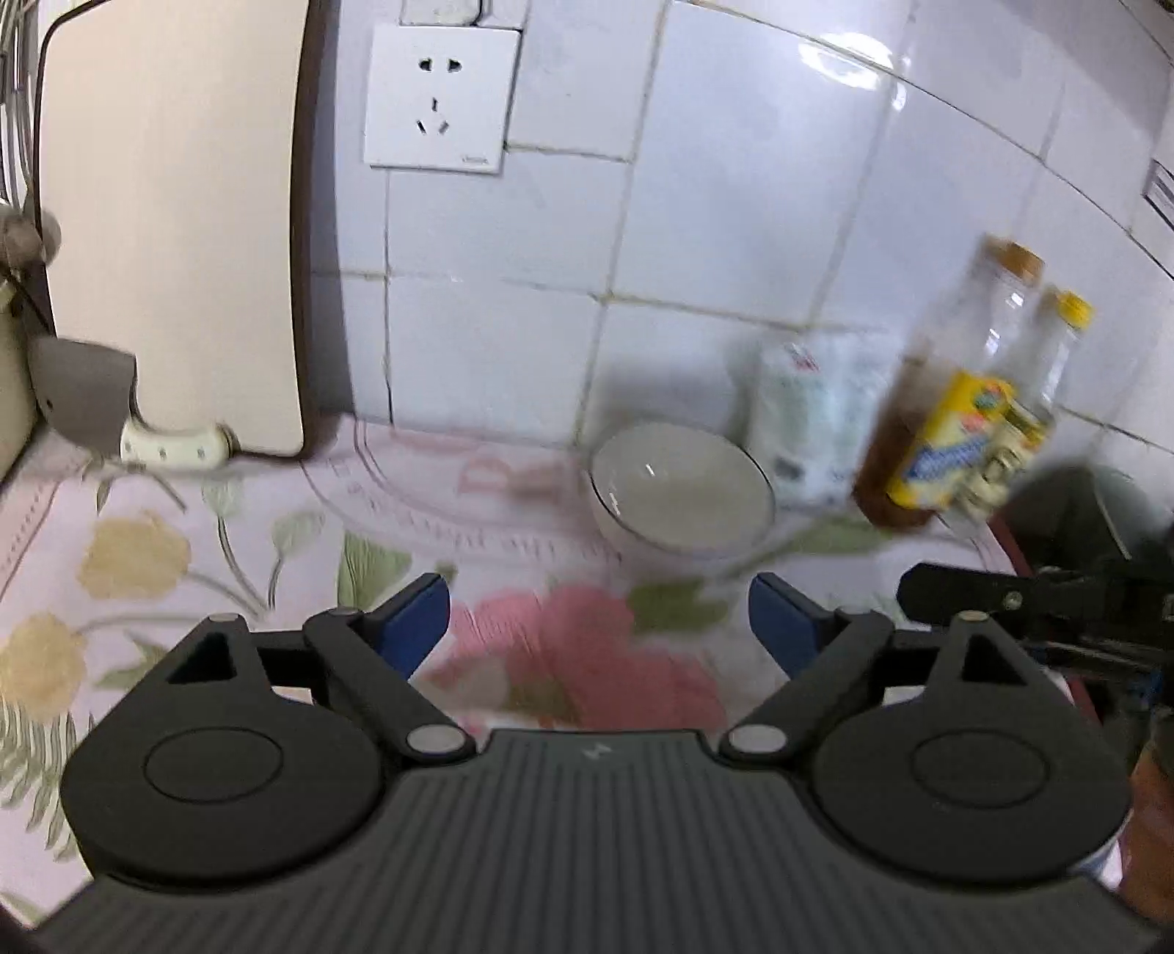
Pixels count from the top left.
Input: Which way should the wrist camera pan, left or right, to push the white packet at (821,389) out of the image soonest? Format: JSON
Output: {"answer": "left"}
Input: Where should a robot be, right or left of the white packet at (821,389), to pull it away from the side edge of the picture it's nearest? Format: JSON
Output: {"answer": "left"}
